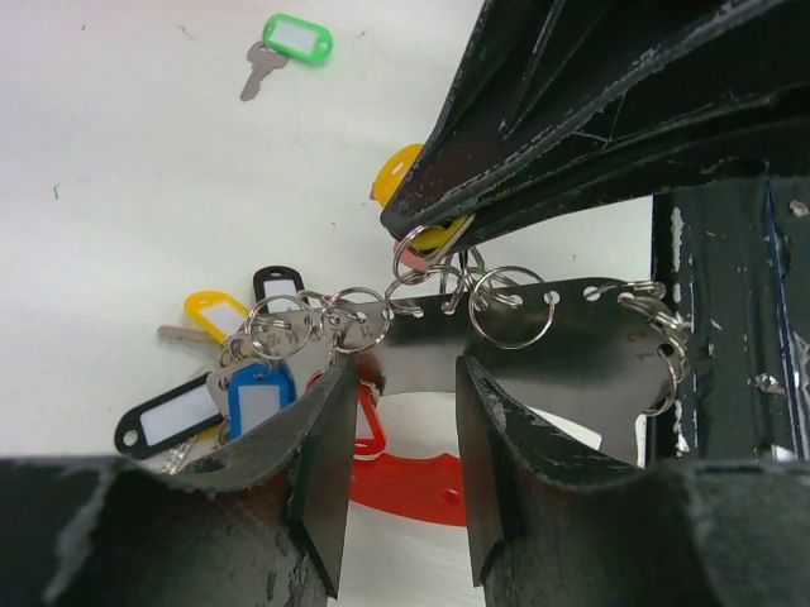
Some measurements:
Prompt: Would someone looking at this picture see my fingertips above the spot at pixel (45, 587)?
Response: Yes

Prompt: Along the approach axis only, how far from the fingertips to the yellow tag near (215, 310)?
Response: Around 5.7 centimetres

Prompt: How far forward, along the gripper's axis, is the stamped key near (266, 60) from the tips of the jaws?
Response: Around 22.9 centimetres

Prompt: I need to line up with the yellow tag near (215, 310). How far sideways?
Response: 8.5 centimetres left

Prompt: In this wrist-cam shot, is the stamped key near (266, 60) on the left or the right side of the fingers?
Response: Left

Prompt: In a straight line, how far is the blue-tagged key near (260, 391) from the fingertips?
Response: Around 5.4 centimetres

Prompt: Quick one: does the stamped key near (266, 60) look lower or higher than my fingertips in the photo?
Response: Higher

